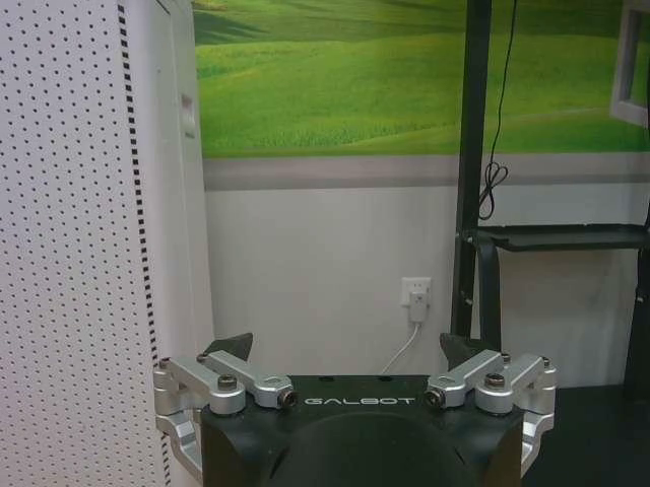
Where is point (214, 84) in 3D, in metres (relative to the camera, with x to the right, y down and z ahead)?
(-0.283, -0.415, 1.000)

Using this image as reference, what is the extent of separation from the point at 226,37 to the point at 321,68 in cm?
24.4

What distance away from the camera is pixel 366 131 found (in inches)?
40.92

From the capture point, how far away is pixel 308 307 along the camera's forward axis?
3.708 feet

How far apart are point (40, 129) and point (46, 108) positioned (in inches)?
1.14

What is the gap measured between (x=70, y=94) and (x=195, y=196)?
27.3 cm

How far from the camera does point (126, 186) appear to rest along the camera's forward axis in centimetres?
54.2

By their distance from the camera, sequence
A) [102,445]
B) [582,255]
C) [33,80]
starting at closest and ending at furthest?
[33,80] < [102,445] < [582,255]

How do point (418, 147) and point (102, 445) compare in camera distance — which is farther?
point (418, 147)

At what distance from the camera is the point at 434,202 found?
42.69 inches

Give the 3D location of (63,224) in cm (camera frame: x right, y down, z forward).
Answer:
(-36.4, -3.4, 54.6)

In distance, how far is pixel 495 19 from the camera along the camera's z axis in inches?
39.06

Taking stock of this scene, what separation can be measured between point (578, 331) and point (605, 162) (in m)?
0.490

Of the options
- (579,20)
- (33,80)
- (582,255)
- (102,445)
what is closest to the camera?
(33,80)

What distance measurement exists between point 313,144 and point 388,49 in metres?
0.302

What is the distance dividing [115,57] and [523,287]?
43.62 inches

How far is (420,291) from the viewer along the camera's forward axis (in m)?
1.115

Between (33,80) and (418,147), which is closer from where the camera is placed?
(33,80)

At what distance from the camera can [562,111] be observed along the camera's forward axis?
104.7cm

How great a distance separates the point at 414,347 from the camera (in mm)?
1164

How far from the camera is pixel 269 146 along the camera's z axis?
1037 millimetres

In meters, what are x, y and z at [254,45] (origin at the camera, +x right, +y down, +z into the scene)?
(-0.181, -0.508, 0.986)

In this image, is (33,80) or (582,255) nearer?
(33,80)
